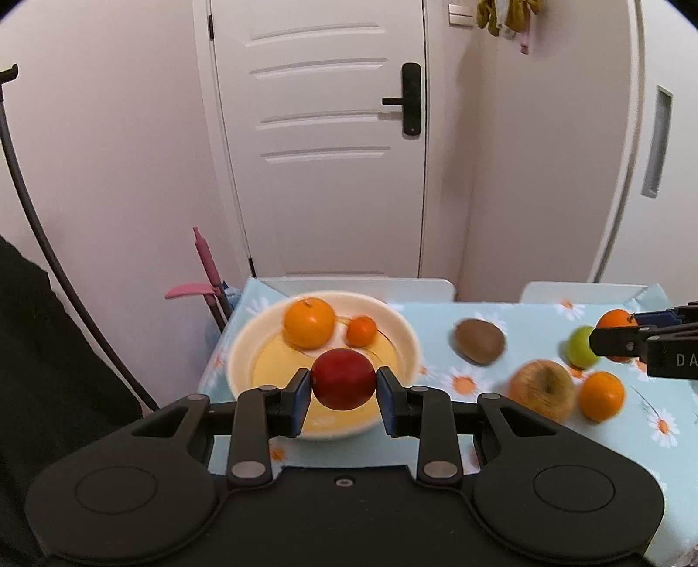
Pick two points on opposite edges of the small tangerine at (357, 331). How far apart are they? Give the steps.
Real size ≈ 3.4 cm
Endpoints: (346, 329), (376, 335)
Size in the image = √((376 - 346)² + (335 - 329)²) = 31 px
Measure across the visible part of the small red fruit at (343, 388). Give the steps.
Real size ≈ 2.9 cm
Endpoints: (343, 348), (343, 411)
Size in the image = 411 - 348 = 63 px
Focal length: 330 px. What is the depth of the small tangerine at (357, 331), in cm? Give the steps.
Distance from the camera = focal length · real size / size in the image = 330 · 3.4 / 31 = 36.2 cm
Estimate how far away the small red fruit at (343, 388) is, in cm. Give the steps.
Distance from the camera = focal length · real size / size in the image = 330 · 2.9 / 63 = 15.2 cm
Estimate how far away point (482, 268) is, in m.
1.108
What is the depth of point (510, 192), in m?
0.797
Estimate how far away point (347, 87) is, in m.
0.960
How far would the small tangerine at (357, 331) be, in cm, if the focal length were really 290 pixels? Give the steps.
Distance from the camera = focal length · real size / size in the image = 290 · 3.4 / 31 = 31.8 cm
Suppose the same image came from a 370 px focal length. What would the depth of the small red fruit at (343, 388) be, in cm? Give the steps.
Distance from the camera = focal length · real size / size in the image = 370 · 2.9 / 63 = 17.0 cm
